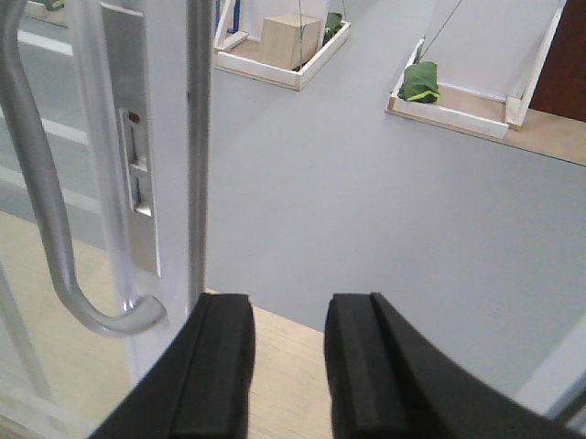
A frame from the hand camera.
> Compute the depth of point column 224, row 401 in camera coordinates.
around 3.1 in
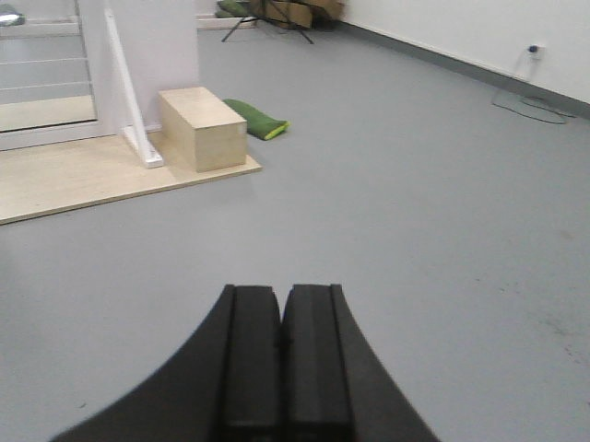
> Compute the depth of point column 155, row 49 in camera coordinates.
around 84.6 in
